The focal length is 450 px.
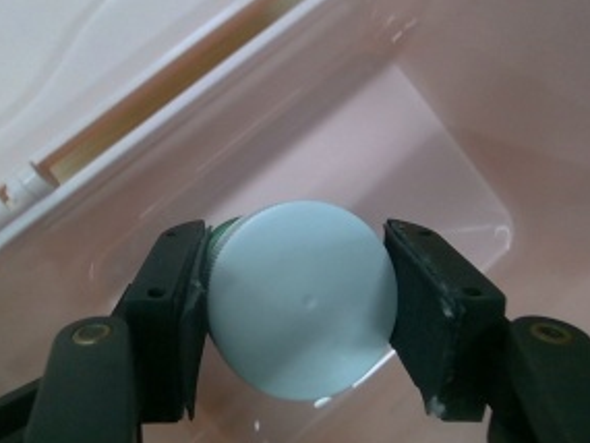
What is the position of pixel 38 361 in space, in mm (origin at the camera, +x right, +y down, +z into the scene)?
(-78, 43, 129)

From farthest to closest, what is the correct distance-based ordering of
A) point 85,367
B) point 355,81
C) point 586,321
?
point 355,81 → point 586,321 → point 85,367

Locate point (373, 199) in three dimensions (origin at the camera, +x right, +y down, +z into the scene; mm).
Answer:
(43, -12, 253)

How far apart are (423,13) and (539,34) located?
0.184ft

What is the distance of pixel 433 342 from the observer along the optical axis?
2.96 inches

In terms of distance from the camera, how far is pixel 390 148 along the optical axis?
0.26 meters

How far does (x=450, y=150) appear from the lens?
0.26 m

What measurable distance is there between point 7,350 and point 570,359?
0.423 feet

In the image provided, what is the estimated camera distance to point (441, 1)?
0.21m

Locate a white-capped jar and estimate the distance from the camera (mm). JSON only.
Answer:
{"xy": [301, 294], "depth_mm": 77}

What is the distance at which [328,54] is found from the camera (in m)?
0.25

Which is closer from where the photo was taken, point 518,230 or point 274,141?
point 274,141

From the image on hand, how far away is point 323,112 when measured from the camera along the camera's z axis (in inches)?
9.75

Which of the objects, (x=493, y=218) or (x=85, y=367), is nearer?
(x=85, y=367)

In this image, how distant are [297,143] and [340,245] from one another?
170 millimetres

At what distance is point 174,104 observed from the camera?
0.359ft

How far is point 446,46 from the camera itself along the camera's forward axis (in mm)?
223

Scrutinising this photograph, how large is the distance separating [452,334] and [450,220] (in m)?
0.20
